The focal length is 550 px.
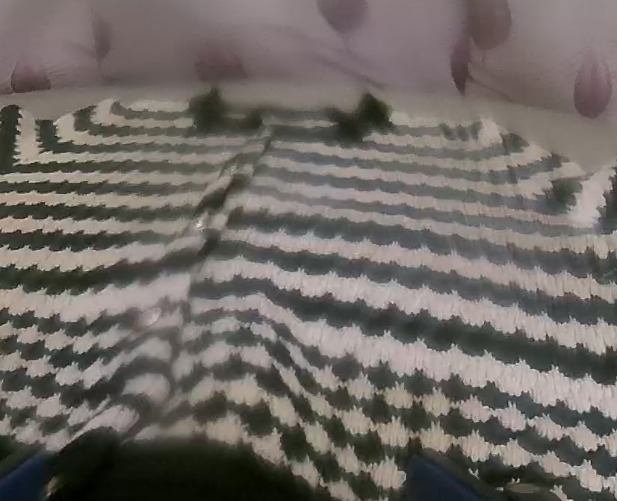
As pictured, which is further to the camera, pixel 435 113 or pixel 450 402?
pixel 435 113

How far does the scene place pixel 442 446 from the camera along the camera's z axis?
18.3 cm

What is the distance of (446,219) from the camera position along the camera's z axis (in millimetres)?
330

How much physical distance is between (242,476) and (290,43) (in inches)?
21.47

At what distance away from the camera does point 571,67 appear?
56.8 centimetres

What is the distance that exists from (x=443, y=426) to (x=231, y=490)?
8.6 centimetres

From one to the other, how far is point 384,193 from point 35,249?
21.5 cm

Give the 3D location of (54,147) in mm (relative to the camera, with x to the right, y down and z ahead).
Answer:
(-209, -91, 429)

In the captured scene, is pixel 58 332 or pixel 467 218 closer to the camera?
pixel 58 332

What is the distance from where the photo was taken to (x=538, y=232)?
12.46 inches

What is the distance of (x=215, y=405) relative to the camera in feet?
0.550

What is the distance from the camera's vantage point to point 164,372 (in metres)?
0.185

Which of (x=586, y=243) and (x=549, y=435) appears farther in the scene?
(x=586, y=243)

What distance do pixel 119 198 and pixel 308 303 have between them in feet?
0.537

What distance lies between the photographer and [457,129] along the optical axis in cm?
46.8

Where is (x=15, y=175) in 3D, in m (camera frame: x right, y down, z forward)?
(-0.221, -0.063, 0.383)

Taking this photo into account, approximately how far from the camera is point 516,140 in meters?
0.457

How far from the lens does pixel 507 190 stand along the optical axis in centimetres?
36.8

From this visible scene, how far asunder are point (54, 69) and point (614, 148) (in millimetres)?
655

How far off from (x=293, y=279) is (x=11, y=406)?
14.2 cm

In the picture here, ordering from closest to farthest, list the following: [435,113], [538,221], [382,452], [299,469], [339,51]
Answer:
[299,469], [382,452], [538,221], [435,113], [339,51]

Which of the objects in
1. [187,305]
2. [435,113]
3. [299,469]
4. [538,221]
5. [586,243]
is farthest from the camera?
[435,113]

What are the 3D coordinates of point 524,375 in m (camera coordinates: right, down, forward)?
(0.091, 0.049, 0.217)
